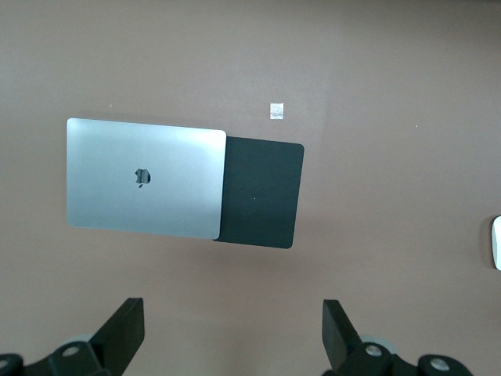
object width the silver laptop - 207 mm.
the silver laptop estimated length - 303 mm.
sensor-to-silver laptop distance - 581 mm.
